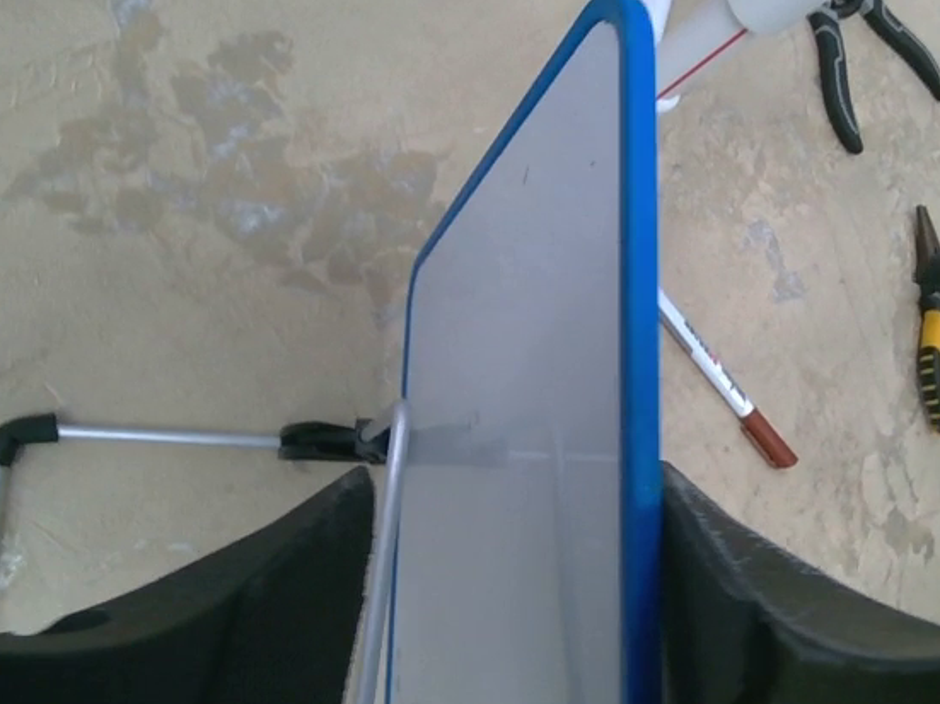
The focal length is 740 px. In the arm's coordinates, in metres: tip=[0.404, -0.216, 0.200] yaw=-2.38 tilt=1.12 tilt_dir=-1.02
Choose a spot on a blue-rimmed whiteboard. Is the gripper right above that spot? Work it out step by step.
Blue-rimmed whiteboard: at (522, 599)
Where the gripper would land: (355, 503)
Gap right in the picture ≈ 0.008 m
Gap up in the picture ≈ -0.025 m
Picture right, in the arm's axes = (cos(yaw), sin(yaw)) = (cos(-2.38), sin(-2.38)) = (-0.724, -0.690)
Picture up, in the arm's axes = (-sin(yaw), cos(yaw)) = (0.690, -0.724)
Move = gap right × picture right + gap up × picture up = 0.008 × (-0.724, -0.690) + (-0.025) × (0.690, -0.724) = (-0.023, 0.013) m
New position = tip + move = (0.404, -0.216) + (-0.023, 0.013) = (0.381, -0.203) m
Distance to move = √((-0.023)² + 0.013²) = 0.026 m
Lined up (within 0.02 m)? 0.026 ≥ 0.02, so no
